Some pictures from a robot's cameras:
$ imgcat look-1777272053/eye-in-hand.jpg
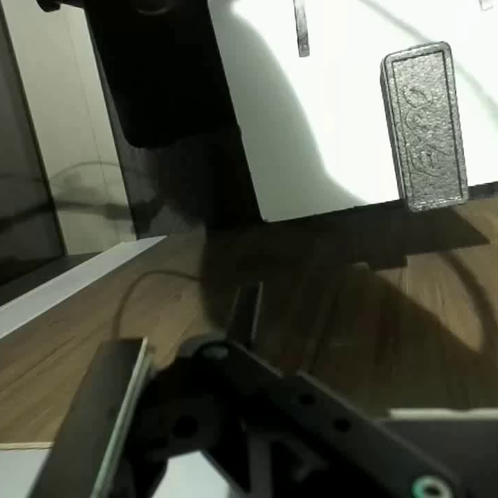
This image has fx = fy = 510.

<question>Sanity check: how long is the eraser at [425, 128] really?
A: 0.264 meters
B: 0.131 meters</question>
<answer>B</answer>
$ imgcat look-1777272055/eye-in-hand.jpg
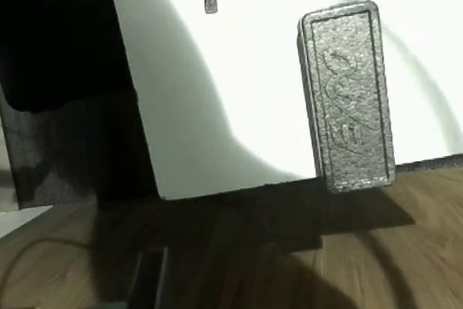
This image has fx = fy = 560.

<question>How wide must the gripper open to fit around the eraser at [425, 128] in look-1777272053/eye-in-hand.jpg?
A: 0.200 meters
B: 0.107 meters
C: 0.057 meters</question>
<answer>C</answer>
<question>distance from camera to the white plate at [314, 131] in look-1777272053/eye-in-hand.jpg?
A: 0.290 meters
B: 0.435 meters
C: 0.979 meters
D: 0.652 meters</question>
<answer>B</answer>
